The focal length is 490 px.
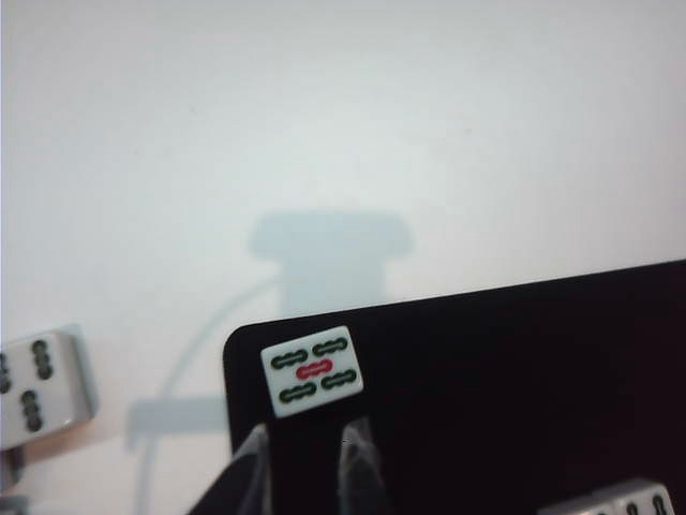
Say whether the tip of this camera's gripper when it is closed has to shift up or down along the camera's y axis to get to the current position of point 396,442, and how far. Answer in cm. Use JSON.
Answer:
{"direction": "down", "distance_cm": 5.6}

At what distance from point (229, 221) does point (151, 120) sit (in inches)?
2.86

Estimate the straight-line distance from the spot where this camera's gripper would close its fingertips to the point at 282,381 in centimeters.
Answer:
13.4

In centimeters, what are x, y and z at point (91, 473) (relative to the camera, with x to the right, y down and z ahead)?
(-11.9, 9.8, 22.3)

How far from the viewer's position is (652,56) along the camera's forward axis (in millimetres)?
356

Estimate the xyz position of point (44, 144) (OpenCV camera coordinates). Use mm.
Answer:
(-163, -61, 258)

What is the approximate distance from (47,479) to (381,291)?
0.181 m

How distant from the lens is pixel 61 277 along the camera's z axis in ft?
0.797

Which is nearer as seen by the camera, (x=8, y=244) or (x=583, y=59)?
(x=8, y=244)

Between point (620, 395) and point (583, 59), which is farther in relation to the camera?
point (583, 59)

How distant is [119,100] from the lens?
272 mm

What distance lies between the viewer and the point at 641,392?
0.928ft

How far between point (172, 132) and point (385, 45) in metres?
0.146

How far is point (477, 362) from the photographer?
269 millimetres

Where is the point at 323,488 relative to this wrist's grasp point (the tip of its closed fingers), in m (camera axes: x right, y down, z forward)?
(-0.005, 0.074, 0.143)

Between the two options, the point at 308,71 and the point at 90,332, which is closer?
the point at 90,332

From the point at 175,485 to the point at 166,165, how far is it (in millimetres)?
163

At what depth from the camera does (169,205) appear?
10.33 inches

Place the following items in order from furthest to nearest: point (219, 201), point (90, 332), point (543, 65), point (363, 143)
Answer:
point (543, 65)
point (363, 143)
point (219, 201)
point (90, 332)

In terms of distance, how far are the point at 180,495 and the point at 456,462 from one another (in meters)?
0.136

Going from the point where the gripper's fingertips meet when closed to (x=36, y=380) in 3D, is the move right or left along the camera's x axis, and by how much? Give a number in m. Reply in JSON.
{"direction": "left", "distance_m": 0.126}

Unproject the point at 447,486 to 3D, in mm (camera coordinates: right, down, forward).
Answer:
(49, 116, 249)

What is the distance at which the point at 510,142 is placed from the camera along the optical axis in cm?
31.4

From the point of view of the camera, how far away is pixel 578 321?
0.287 meters

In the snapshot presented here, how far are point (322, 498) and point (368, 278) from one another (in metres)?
0.113

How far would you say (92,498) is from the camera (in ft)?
0.725

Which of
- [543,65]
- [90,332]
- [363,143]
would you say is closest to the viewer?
[90,332]
